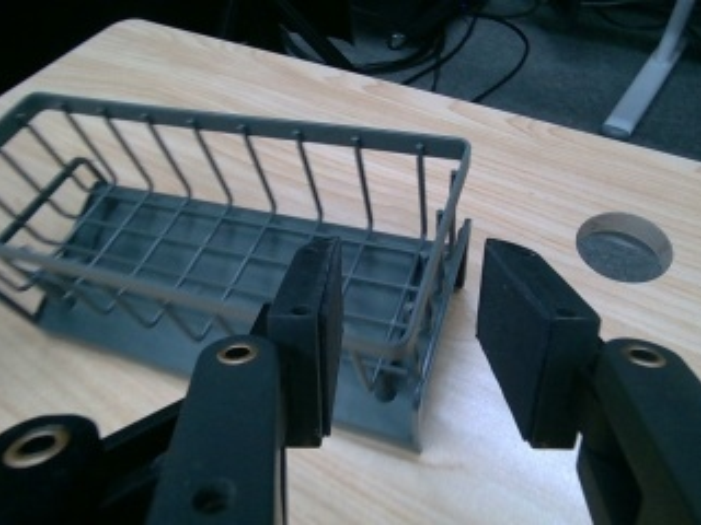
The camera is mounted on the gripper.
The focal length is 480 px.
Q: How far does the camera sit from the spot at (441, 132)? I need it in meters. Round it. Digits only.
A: 0.34
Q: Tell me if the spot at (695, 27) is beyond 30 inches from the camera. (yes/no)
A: Yes
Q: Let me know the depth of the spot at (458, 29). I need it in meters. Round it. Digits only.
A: 1.57
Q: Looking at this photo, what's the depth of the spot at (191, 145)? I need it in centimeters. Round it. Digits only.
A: 38
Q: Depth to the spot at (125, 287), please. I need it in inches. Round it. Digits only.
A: 8
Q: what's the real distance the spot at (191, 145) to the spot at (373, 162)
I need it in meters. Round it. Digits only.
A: 0.15
